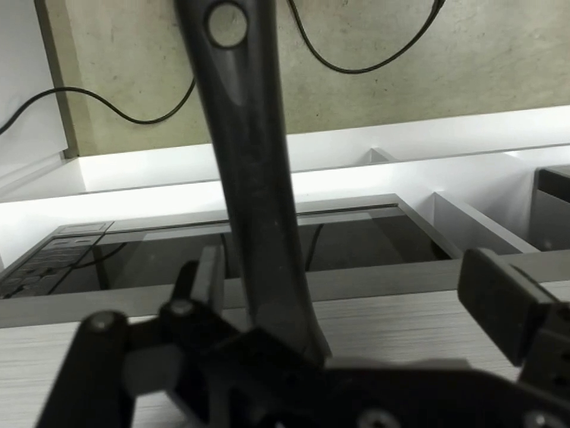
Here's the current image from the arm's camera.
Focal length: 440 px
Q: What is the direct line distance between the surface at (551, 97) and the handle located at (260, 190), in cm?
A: 122.6 cm.
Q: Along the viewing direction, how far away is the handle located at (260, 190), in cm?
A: 14.4 cm.
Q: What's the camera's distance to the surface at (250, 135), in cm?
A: 13.6 cm.
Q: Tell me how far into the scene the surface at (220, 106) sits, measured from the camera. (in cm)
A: 13.1 cm.
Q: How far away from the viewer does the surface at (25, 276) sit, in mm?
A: 487 mm.
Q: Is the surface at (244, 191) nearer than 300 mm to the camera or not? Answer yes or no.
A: Yes.
